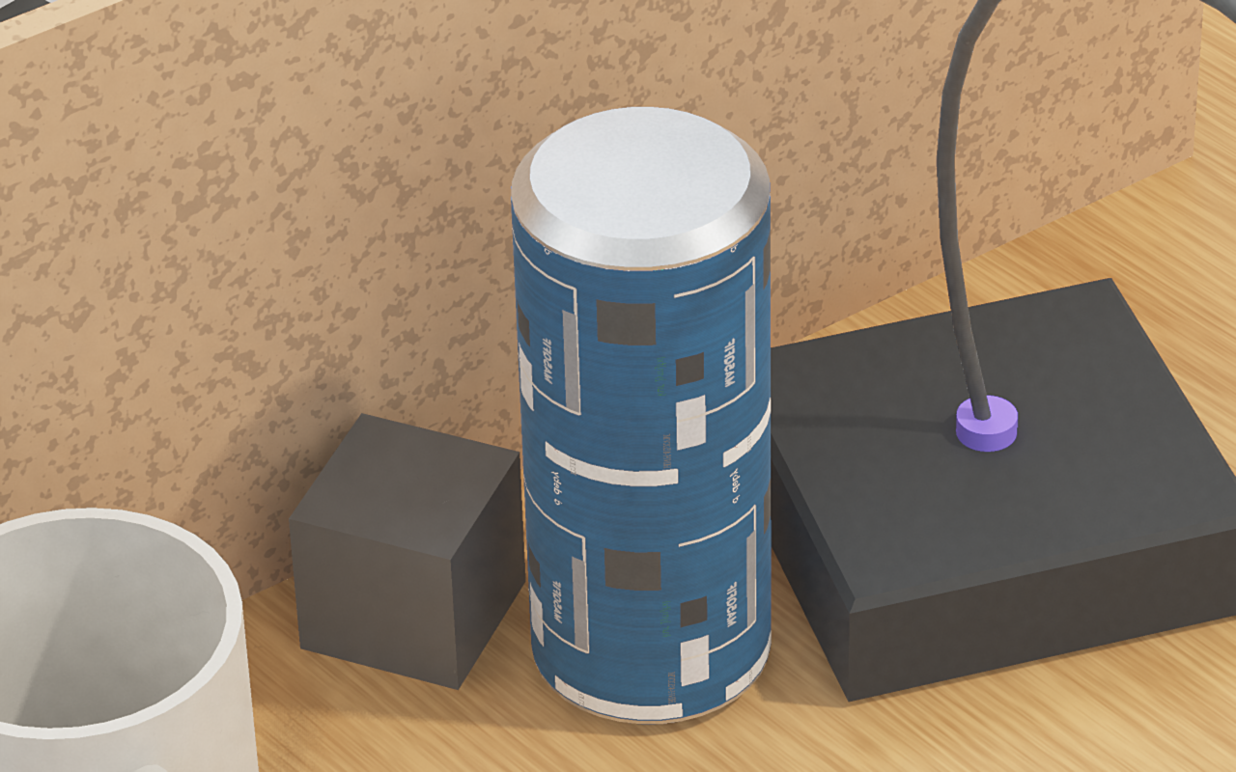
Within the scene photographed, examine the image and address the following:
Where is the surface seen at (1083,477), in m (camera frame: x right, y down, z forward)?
(0.103, 0.020, 1.029)

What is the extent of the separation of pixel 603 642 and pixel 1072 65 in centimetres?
21.6

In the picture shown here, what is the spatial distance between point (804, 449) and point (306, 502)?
0.113 meters

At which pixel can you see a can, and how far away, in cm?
(645, 411), 95.3 cm

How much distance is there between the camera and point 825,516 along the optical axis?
102.1cm

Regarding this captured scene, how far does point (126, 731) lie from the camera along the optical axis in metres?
0.893

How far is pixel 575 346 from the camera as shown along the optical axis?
94.7cm

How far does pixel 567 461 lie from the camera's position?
969mm

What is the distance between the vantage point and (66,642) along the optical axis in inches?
37.84

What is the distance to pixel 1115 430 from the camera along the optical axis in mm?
1041

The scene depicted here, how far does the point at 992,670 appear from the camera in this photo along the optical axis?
1.025 m

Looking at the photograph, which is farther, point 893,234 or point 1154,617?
point 893,234

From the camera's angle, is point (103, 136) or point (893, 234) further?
point (893, 234)

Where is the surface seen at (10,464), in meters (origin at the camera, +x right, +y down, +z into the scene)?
(-0.129, 0.017, 0.984)

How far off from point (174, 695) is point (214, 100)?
0.445ft

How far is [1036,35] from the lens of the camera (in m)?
1.109

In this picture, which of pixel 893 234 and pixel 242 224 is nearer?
pixel 242 224

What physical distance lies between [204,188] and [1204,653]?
9.64 inches
